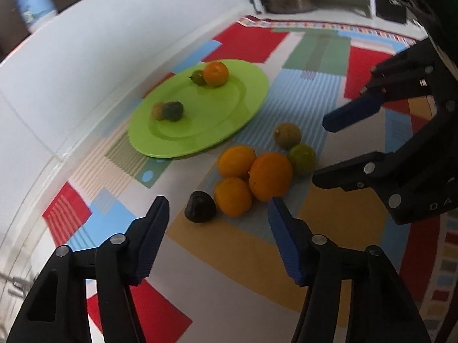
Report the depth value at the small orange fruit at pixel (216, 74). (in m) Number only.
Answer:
0.29
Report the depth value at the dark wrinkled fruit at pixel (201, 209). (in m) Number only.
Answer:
0.17
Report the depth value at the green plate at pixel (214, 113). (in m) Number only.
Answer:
0.27
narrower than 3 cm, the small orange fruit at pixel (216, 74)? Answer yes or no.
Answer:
No
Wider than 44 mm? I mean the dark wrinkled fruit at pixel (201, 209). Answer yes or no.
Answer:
No
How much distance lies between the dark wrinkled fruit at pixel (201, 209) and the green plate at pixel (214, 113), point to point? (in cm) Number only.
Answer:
15
